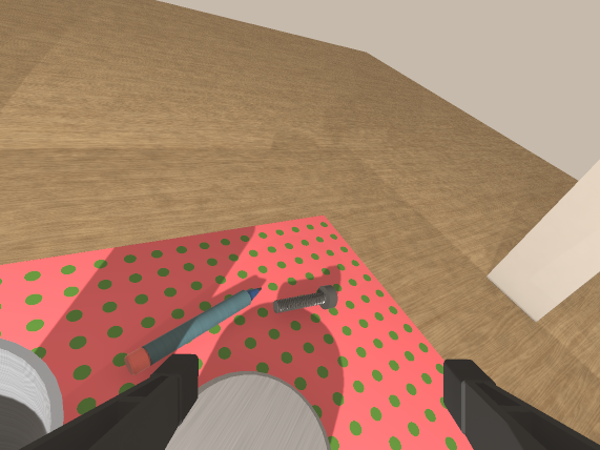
Q1. How much is the distance from the spot at <400, 145> to the marker seen at <187, 331> in m? Round it. Answer in a sentence.
A1. The marker seen at <187, 331> lies at a distance from the spot at <400, 145> of about 2.6 m.

Q2. Identify whichever of the bolt seen at <319, 299> and the marker seen at <187, 331> lies farther from the camera. Answer in a sentence.
A2. Of the pair the bolt seen at <319, 299> and the marker seen at <187, 331>, the one farther out is the bolt.

Q3. Is it the spot at <400, 182> or the can seen at <247, 441> that's closer to the camera? Answer in a sentence.
A3. Between the spot at <400, 182> and the can seen at <247, 441>, the lens is nearest to the can seen at <247, 441>.

Q4. How far does the camera sit from the spot at <316, 273> in m? Round it. Answer in a sentence.
A4. Seen from the camera, the spot at <316, 273> lies at a depth of 0.3 m.

Q5. Quick one: depth of the spot at <247, 212> in m? Round it. Answer in a sentence.
A5. The camera sees the spot at <247, 212> at a depth of 1.4 m.

